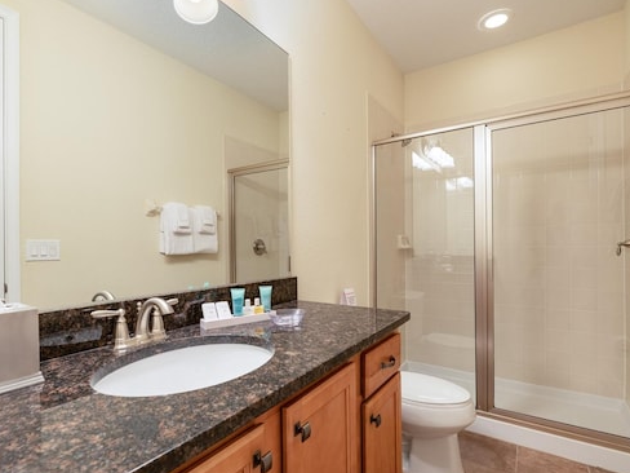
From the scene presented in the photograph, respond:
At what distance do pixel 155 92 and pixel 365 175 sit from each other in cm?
153

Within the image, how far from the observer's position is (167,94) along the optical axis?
1077 millimetres

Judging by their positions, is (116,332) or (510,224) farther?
(510,224)

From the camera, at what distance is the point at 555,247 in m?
2.36

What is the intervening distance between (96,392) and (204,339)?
1.19ft

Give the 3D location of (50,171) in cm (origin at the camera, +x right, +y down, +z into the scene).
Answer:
(-62, -15, 79)

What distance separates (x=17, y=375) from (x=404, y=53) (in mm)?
2911

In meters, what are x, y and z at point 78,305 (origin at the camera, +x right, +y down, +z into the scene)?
(-0.59, 0.17, 0.83)

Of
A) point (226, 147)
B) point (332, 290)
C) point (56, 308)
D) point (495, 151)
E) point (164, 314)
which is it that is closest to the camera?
point (56, 308)

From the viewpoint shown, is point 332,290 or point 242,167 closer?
point 242,167

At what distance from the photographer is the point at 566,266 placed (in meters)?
2.32

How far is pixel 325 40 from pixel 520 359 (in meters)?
2.48

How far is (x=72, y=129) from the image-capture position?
0.84 meters

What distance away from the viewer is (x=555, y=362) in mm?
2347

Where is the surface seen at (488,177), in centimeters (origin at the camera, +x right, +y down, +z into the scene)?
(108, -36, 215)

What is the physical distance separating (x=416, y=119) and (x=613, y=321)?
1988 mm

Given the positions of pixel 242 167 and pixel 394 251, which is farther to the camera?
pixel 394 251

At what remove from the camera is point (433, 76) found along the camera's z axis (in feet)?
9.38

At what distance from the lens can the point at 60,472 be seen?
381mm

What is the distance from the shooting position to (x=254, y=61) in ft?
4.68

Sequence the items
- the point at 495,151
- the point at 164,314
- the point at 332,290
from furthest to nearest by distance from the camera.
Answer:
1. the point at 495,151
2. the point at 332,290
3. the point at 164,314

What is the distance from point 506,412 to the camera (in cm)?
199

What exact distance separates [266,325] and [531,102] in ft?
8.34
